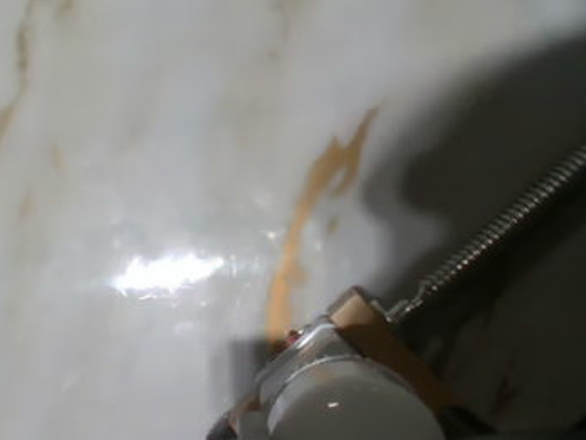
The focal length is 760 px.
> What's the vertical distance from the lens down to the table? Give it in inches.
The camera is at 12.4 in.
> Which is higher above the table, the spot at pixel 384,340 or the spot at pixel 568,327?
It's the spot at pixel 384,340.
